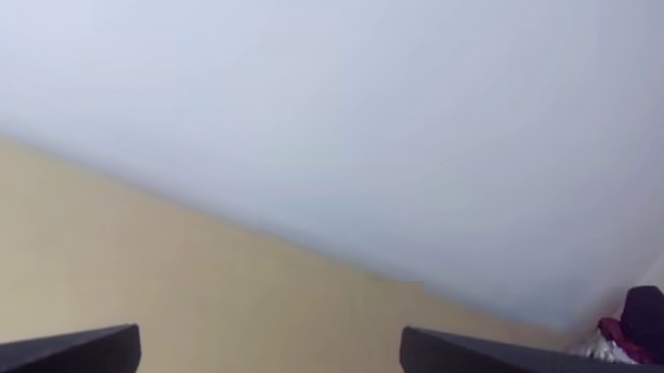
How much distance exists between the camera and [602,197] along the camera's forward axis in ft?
2.729

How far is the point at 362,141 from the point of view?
26.01 inches

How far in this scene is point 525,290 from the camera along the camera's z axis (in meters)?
0.914

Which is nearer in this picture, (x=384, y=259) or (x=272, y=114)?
(x=272, y=114)

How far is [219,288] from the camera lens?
0.435 m

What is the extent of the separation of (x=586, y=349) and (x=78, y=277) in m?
0.914

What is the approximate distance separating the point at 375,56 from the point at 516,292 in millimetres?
613

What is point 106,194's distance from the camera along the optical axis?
1.495 ft

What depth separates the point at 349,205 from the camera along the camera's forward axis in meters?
0.708

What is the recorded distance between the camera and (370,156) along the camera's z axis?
2.208ft

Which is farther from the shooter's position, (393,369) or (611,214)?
(611,214)

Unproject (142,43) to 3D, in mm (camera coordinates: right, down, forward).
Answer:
(-242, -193, 528)

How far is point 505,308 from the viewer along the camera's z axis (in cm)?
92.6

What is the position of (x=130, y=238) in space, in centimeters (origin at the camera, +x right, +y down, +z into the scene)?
(-20.4, 5.2, 41.9)

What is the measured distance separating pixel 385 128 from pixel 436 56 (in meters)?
0.132

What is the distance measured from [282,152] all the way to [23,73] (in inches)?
15.51

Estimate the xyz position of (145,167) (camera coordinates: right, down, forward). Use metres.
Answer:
(-0.267, -0.030, 0.608)

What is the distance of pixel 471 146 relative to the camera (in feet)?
2.303

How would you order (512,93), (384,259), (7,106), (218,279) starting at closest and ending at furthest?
1. (218,279)
2. (7,106)
3. (512,93)
4. (384,259)

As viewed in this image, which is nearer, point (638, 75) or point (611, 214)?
point (638, 75)

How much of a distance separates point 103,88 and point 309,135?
0.978 ft

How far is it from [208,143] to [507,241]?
58.2cm

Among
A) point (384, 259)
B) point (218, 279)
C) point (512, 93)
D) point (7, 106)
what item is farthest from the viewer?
point (384, 259)
